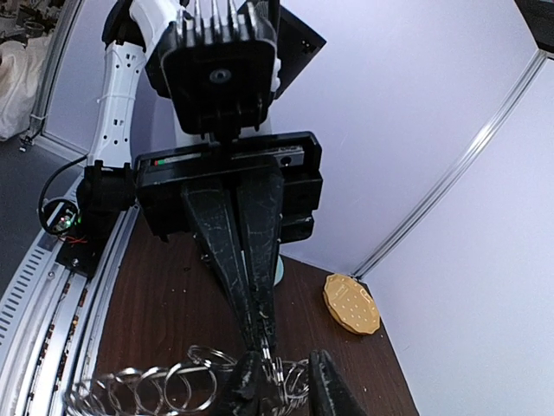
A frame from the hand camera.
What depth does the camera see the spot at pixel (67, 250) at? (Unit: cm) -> 38.5 centimeters or so.
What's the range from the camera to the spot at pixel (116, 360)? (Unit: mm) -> The depth is 321 millimeters.
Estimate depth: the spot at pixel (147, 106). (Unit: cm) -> Estimated at 56.0 centimeters.
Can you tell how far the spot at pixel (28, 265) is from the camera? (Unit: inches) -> Looks like 12.7 inches.
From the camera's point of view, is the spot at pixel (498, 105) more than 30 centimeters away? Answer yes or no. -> yes
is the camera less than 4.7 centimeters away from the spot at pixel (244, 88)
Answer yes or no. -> no
